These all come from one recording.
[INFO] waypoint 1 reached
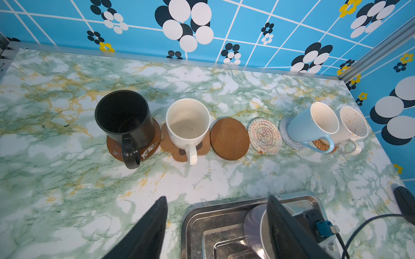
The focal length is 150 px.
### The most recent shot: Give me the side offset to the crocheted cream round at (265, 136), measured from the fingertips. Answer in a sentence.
The lateral shift required before the jaws line up with the crocheted cream round at (265, 136) is 146 millimeters to the right.

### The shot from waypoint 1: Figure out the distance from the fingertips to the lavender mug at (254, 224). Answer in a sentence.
The distance from the fingertips to the lavender mug at (254, 224) is 233 millimeters.

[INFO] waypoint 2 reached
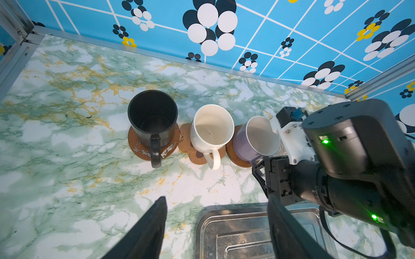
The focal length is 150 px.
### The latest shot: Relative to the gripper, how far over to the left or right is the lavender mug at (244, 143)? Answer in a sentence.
The side-to-side move that centers the gripper on the lavender mug at (244, 143) is 66 millimeters to the right.

